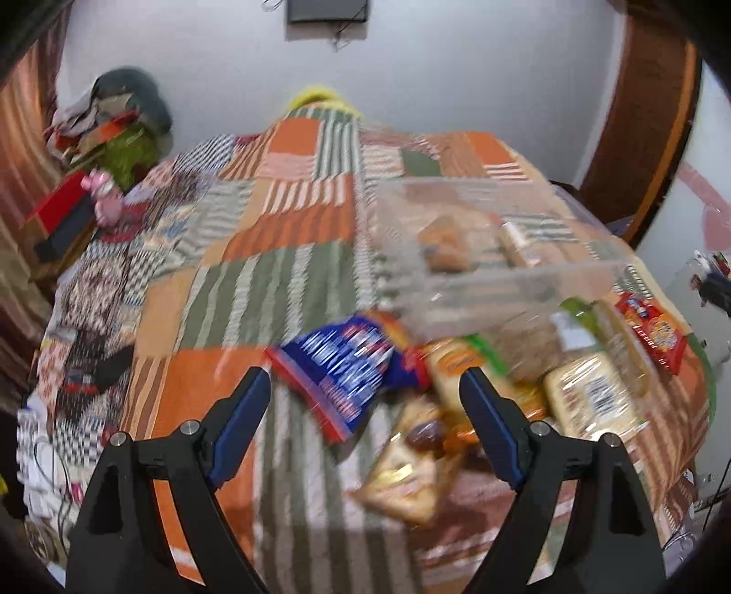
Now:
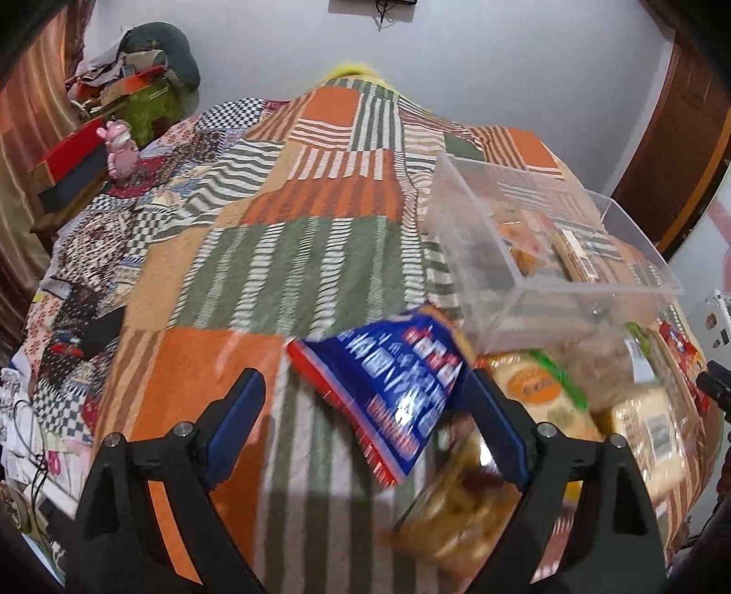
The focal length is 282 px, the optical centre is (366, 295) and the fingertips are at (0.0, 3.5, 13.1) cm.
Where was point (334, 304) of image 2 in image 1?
[299, 319]
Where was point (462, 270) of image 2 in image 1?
[404, 278]
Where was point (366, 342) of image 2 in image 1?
[315, 341]
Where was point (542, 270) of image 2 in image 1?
[482, 264]
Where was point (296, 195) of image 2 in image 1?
[268, 229]
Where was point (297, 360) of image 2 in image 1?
[275, 362]
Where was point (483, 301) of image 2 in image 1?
[421, 300]
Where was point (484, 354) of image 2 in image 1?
[426, 344]
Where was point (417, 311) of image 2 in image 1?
[355, 315]
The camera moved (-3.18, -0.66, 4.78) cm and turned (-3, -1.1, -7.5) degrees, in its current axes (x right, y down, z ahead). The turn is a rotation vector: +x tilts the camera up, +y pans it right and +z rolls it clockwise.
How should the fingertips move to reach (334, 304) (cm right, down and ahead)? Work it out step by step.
Same point in image 1: (299, 319)
Lens distortion: small
Corrected for the turn = (299, 319) rotated by (3, 1.1, 7.5) degrees = (303, 296)
Parallax in x = 303 - 334 = -31 px
Pixels from centre = 303 - 366 = -63 px
Depth = (focal length * move right - pixels from centre * move ahead) / parallax = (282 * (-3.18) - (-63) * 4.78) / (-31) = (-896.76 - (-301.14)) / (-31) = -595.62 / (-31) = 19.2 cm
Right of the camera = (x - centre x) * depth / focal length = (334 - 366) * 19.2 / 282 = -2.2 cm
Down from the camera = (y - centre y) * depth / focal length = (304 - 295) * 19.2 / 282 = 0.6 cm
From the fingertips = (right, down, depth) - fingertips = (-2.2, 0.6, 19.2) - (0.0, 3.5, 13.1) = (-2.2, -2.9, 6.1) cm
Is that point where the fingertips would close? no
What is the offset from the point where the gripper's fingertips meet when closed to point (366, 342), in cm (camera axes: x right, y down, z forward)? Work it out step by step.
Same point in image 1: (315, 341)
Lens distortion: small
Corrected for the turn = (315, 341) rotated by (3, 1.1, 7.5) degrees = (316, 319)
Parallax in x = 316 - 366 = -50 px
Pixels from centre = 316 - 366 = -50 px
Depth = (focal length * move right - pixels from centre * move ahead) / parallax = (282 * (-3.18) - (-50) * 4.78) / (-50) = (-896.76 - (-239)) / (-50) = -657.76 / (-50) = 13.2 cm
Right of the camera = (x - centre x) * depth / focal length = (366 - 366) * 13.2 / 282 = 0.0 cm
Down from the camera = (y - centre y) * depth / focal length = (342 - 295) * 13.2 / 282 = 2.2 cm
From the fingertips = (right, down, depth) - fingertips = (0.0, 2.2, 13.2) - (0.0, 3.5, 13.1) = (0.0, -1.3, 0.1) cm
Is that point where the fingertips would close? maybe
